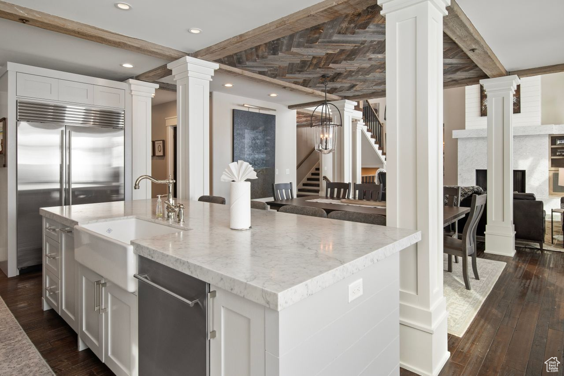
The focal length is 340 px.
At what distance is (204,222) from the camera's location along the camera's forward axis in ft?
7.16

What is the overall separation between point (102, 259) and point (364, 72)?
4.05 metres

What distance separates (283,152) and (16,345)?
5614 millimetres

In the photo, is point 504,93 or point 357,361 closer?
point 357,361

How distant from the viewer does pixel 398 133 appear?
2176 mm

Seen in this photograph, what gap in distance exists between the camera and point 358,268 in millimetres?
1336

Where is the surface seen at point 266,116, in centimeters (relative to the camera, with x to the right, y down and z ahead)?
(-31, -144, 682)

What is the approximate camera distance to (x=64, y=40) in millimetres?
3412

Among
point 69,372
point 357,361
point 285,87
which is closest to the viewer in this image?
point 357,361

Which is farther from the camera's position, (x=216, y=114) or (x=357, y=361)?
(x=216, y=114)

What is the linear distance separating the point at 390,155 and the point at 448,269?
2419 millimetres

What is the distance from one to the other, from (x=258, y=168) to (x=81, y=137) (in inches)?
125

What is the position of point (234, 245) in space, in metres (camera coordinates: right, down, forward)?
(-0.22, 0.27, 1.58)

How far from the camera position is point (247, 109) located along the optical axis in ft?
21.3

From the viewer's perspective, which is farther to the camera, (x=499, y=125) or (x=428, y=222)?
(x=499, y=125)

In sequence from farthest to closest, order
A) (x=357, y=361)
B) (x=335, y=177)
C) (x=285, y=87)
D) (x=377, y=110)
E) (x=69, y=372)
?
(x=377, y=110)
(x=335, y=177)
(x=285, y=87)
(x=69, y=372)
(x=357, y=361)

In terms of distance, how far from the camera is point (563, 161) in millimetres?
8055

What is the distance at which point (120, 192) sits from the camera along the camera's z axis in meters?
4.67

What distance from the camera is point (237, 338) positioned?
1.16 m

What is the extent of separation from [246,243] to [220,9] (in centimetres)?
212

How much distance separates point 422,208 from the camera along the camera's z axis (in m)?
2.09

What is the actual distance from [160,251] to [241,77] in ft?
12.2

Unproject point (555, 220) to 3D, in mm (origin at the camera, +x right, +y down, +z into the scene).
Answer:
(6144, 733, 7578)
